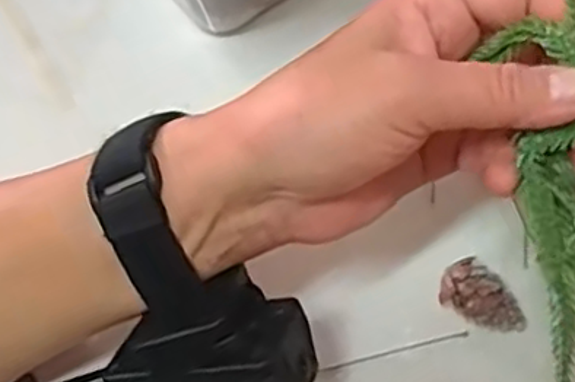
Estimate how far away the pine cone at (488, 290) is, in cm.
33.7
